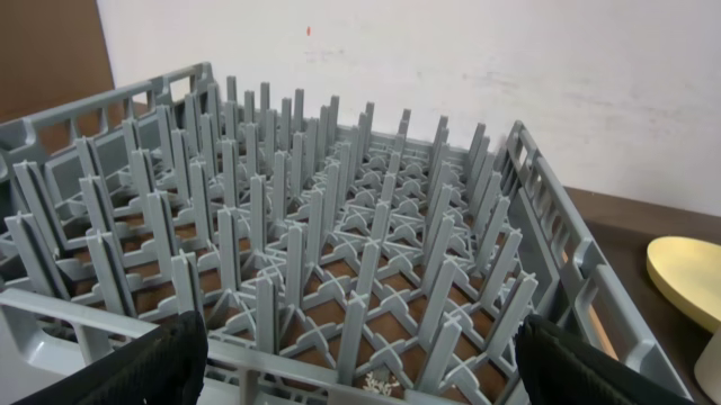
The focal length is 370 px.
To be level with the grey dish rack seen at (x=329, y=302), the gripper must still advance 6.8 inches.
To bring the tool in line with the grey dish rack seen at (x=329, y=302), nudge it left.
